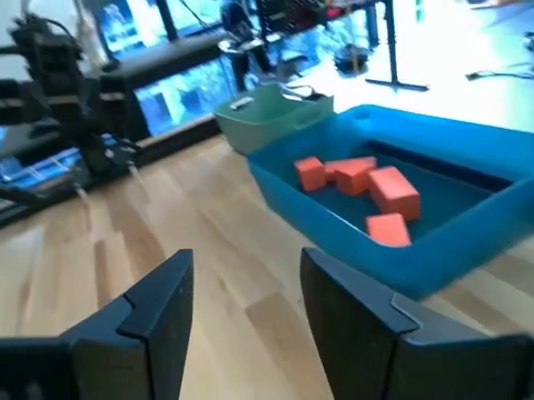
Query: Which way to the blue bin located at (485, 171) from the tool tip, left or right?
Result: right
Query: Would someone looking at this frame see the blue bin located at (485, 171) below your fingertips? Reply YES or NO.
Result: NO
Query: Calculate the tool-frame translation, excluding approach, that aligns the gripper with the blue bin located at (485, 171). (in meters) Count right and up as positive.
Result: 0.257, -0.042
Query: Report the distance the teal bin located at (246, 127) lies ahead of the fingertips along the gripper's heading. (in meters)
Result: 0.432
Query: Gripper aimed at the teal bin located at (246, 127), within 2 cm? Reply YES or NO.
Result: NO
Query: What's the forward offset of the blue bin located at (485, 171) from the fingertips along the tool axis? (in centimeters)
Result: 25.0
